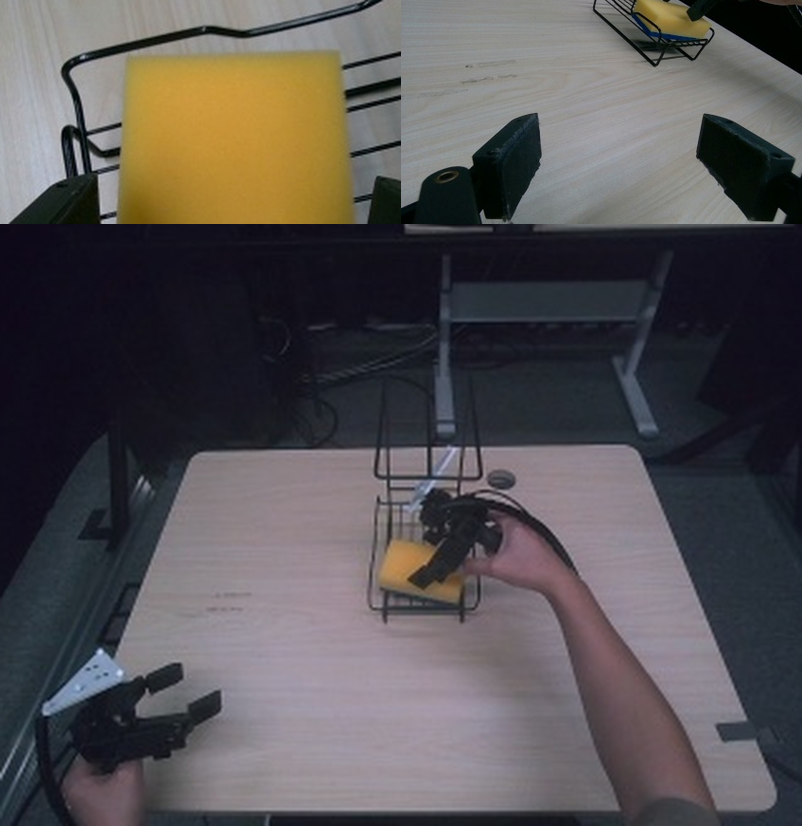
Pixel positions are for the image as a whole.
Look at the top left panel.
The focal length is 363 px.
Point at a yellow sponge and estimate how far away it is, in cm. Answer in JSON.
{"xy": [234, 209], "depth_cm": 10.5}
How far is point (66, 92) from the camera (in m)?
0.191
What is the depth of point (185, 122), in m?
0.112
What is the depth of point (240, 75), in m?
0.115
